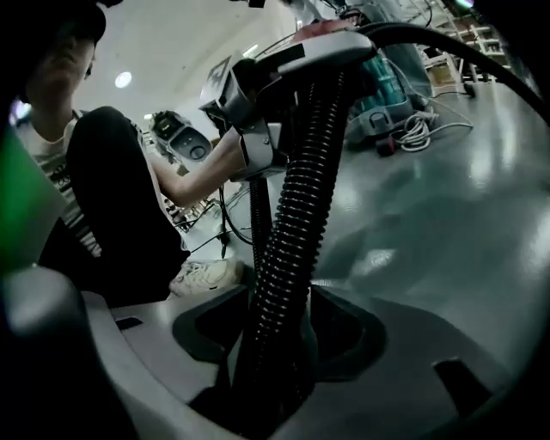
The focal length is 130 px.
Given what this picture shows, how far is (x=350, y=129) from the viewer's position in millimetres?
310

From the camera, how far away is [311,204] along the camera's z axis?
106 millimetres

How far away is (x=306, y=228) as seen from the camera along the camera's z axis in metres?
0.105

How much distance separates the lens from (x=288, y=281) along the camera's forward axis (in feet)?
0.331

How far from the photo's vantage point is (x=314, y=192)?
0.106 metres

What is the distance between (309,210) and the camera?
10.6 centimetres

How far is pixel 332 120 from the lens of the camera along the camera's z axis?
0.341 feet

